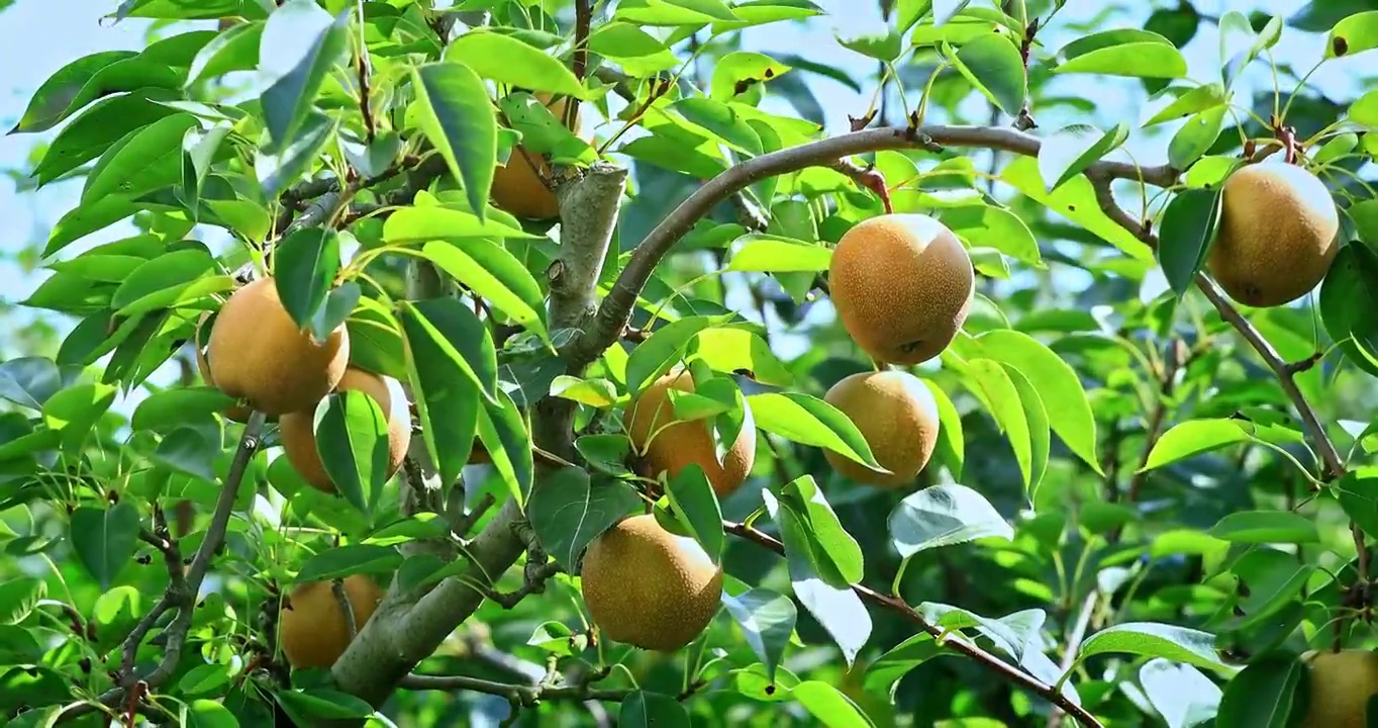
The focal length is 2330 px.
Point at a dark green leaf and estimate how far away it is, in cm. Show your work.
Pixel: (462, 124)
Edge pixels: (446, 63), (484, 219)
Apparent size = √((484 - 446)² + (219 - 63)²) = 161 px
Real size ≈ 8.2 cm
Distance = focal length · real size / apparent size = 2330 · 8.2 / 161 = 118.7 cm
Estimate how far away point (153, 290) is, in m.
1.314
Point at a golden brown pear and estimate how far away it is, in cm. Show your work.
Pixel: (901, 287)
Edge pixels: (882, 215), (919, 361)
Apparent size = √((919 - 882)² + (361 - 215)²) = 151 px
Real size ≈ 9.5 cm
Distance = focal length · real size / apparent size = 2330 · 9.5 / 151 = 146.6 cm
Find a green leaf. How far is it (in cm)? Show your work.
Pixel: (441, 391)
Edge pixels: (420, 310), (458, 476)
Apparent size = √((458 - 420)² + (476 - 310)²) = 170 px
Real size ≈ 9.4 cm
Distance = focal length · real size / apparent size = 2330 · 9.4 / 170 = 128.8 cm
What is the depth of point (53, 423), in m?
1.507
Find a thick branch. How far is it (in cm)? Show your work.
Pixel: (797, 163)
Edge pixels: (574, 345), (1169, 167)
Apparent size = √((1169 - 574)² + (345 - 167)²) = 621 px
Real size ≈ 37.8 cm
Distance = focal length · real size / apparent size = 2330 · 37.8 / 621 = 141.8 cm
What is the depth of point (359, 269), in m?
1.322
